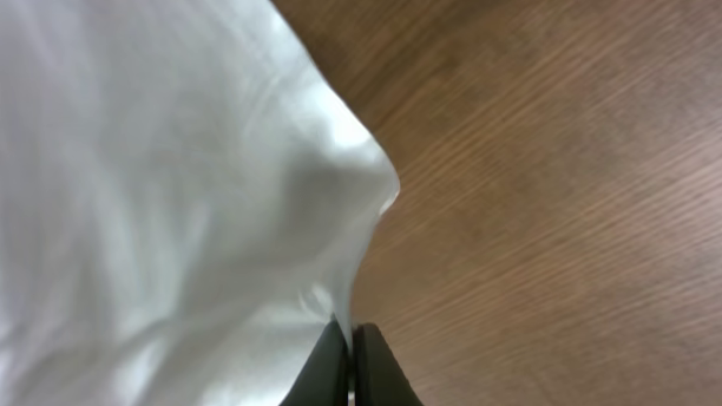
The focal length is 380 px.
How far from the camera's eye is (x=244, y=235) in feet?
0.601

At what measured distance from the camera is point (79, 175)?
20.0 centimetres

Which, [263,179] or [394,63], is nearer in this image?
[394,63]

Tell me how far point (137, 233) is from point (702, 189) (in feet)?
0.788

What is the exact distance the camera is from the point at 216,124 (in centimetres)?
17.1

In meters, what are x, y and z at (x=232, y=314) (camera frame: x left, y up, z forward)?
(0.065, -0.057, 0.192)

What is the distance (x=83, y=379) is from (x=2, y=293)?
8.1cm

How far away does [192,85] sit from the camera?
0.551 feet

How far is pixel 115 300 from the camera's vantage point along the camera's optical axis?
21.7 centimetres

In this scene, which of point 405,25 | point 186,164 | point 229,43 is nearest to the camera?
point 405,25

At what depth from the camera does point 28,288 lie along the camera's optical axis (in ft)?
0.781

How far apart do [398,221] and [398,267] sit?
21 mm

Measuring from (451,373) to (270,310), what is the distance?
88 millimetres

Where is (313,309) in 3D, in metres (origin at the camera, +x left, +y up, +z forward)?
(0.022, -0.049, 0.176)

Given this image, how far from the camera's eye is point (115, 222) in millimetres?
203

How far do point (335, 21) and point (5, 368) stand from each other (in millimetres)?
313

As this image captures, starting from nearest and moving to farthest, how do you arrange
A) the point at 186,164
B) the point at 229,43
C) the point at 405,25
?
the point at 405,25 → the point at 229,43 → the point at 186,164

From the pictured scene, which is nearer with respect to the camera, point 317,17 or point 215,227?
point 317,17

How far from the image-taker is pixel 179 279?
7.81 inches

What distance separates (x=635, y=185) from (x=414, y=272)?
3.31 inches

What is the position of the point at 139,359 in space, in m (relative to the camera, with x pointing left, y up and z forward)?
(0.130, -0.092, 0.220)

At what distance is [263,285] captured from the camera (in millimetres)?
184

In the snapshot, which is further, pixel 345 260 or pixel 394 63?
pixel 345 260
